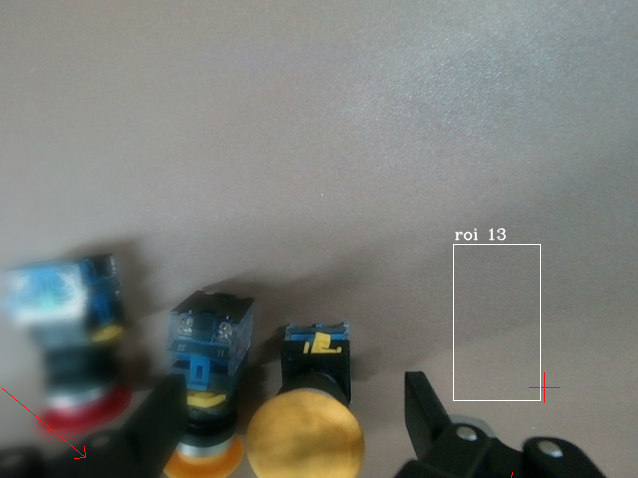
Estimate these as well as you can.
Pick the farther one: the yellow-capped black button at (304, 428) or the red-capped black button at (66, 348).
The red-capped black button is the farther one.

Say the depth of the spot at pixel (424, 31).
It's roughly 0.169 metres from the lens.

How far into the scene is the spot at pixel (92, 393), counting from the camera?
Its depth is about 0.173 metres.

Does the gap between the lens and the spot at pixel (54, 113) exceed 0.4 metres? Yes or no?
no

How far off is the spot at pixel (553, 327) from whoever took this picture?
Around 0.186 metres.

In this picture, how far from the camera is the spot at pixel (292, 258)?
It's 0.188 metres away.

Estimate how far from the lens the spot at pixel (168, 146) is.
The camera is 0.182 metres from the spot at pixel (168, 146).

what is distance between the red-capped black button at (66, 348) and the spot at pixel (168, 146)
Best guess: 0.101 metres.

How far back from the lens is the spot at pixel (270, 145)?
The camera is 0.180 metres from the spot at pixel (270, 145).

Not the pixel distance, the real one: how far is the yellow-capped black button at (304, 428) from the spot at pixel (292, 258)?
Approximately 0.084 metres.

